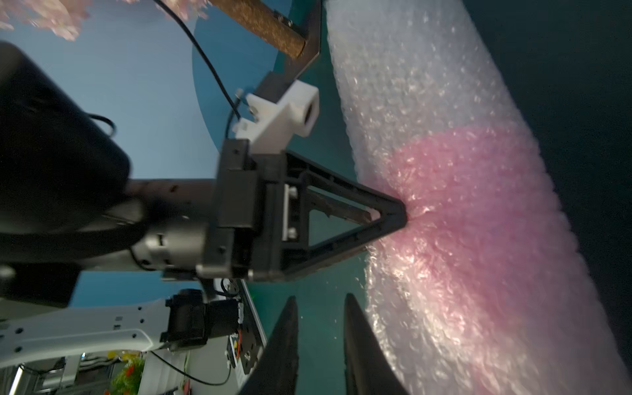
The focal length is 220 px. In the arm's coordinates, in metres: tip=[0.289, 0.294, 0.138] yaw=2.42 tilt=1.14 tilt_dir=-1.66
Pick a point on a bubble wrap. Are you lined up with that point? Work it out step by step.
Bubble wrap: pixel (488, 317)
Spot straight below the gripper: (399, 308)
Error right in the image ≈ 0.039 m
Error up in the image ≈ 0.000 m
Image right, in the arm's axes = (cos(yaw), sin(yaw)) = (cos(2.42), sin(2.42)) = (-0.751, 0.661)
Image up, in the arm's axes = (-sin(yaw), cos(yaw)) = (-0.661, -0.751)
Move = error right * image right + error up * image up = 0.039 * (-0.751, 0.661) + 0.000 * (-0.661, -0.751) = (-0.029, 0.026) m
Target = tip + move = (0.289, 0.294) + (-0.029, 0.026) = (0.260, 0.320) m
Length of the move = sqrt((-0.029)^2 + 0.026^2) = 0.039 m
Lined up (within 0.02 m)? 0.039 >= 0.02, so no
